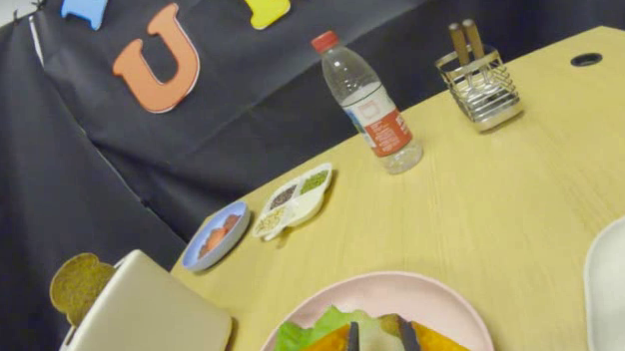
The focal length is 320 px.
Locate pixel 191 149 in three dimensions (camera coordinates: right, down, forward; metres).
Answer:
(-0.380, -0.093, 0.942)

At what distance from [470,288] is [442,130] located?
319mm

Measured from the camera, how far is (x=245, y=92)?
0.832 m

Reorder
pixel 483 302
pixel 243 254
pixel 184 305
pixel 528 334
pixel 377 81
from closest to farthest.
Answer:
pixel 528 334 < pixel 483 302 < pixel 184 305 < pixel 377 81 < pixel 243 254

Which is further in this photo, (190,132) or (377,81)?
(190,132)

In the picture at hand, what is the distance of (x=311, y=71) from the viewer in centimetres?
77.1

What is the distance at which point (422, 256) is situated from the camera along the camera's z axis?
290 millimetres

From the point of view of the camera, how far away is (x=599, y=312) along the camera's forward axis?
115mm

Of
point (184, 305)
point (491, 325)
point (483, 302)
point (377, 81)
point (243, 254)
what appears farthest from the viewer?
point (243, 254)

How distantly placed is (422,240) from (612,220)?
18.9 centimetres

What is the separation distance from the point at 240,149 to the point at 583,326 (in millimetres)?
901

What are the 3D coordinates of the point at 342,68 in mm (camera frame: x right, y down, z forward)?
(33, -156, 387)

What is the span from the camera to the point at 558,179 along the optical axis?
0.794ft

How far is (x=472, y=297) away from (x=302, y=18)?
761mm

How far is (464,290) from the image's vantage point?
22.4 cm

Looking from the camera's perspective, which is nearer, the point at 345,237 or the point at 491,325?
the point at 491,325

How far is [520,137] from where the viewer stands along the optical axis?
333 millimetres

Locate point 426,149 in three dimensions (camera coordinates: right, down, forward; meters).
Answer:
(0.167, -0.046, 0.452)

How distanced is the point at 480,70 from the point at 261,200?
1.785ft

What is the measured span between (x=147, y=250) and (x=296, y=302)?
2.808 feet

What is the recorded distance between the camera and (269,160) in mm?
920

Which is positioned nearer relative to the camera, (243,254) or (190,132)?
(243,254)

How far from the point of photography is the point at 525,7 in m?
0.544
